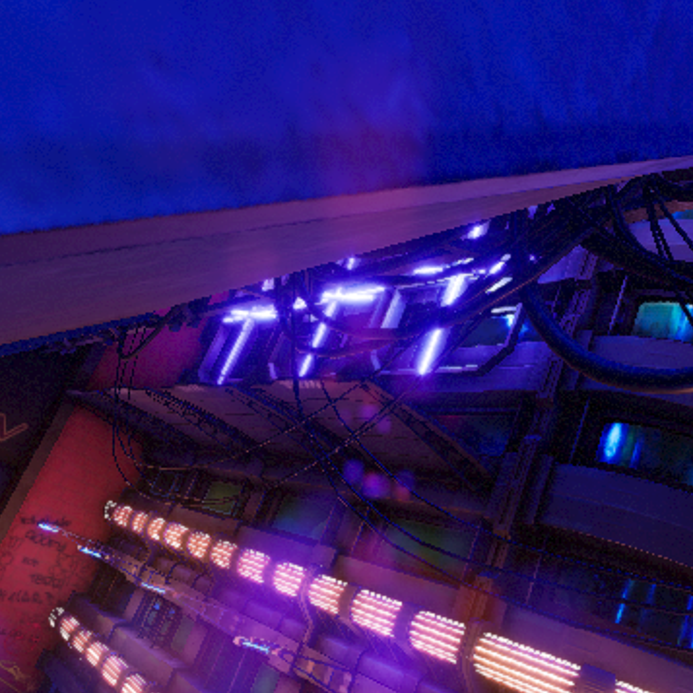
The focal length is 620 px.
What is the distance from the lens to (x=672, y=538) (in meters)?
10.6

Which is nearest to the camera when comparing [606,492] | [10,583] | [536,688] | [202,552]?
[536,688]

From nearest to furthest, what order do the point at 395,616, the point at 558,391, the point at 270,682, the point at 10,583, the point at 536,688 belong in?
the point at 536,688 → the point at 395,616 → the point at 558,391 → the point at 270,682 → the point at 10,583

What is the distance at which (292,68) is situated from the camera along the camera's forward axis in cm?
57

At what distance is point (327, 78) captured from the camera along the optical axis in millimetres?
596

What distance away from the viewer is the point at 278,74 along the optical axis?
22.2 inches

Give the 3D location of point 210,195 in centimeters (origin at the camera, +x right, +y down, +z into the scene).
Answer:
(-10, -11, 51)

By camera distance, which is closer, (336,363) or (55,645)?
(336,363)

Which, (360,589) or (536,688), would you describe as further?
(360,589)

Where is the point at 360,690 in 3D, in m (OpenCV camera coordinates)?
(0.29, 7.43, 12.39)

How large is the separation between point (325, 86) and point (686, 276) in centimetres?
517

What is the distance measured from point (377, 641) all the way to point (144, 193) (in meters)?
14.6

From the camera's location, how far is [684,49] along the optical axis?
3.52 feet

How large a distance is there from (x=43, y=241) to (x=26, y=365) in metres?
29.7

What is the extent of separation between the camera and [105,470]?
2647cm

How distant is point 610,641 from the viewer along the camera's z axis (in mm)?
9983

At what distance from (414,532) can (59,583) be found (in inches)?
693

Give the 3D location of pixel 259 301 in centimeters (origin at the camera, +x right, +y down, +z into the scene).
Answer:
(-180, -82, 1339)

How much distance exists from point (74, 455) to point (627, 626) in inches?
881

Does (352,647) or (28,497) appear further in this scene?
(28,497)

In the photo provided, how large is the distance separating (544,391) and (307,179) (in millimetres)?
13333

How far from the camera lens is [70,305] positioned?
2427mm

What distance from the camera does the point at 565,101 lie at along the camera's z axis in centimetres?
84
